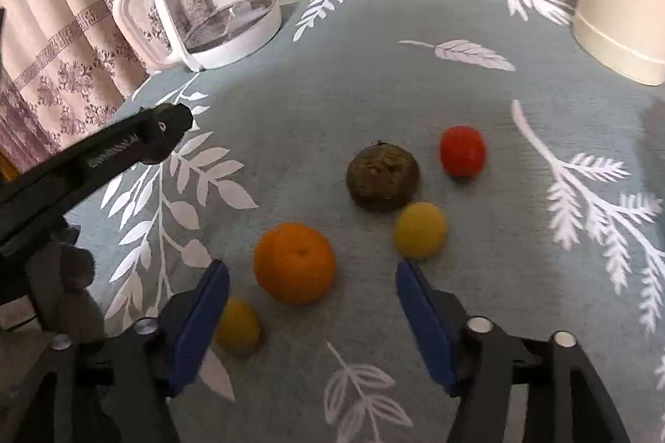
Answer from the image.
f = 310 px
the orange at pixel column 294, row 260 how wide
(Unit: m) Around 0.038 meters.
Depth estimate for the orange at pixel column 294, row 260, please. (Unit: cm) Around 13.7 centimeters.
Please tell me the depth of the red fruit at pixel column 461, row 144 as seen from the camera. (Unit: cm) Around 15.3 centimeters.
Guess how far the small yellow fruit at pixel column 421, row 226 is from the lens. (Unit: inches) Around 5.4 inches.
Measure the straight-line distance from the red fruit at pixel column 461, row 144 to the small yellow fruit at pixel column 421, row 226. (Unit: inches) Around 2.1 inches.
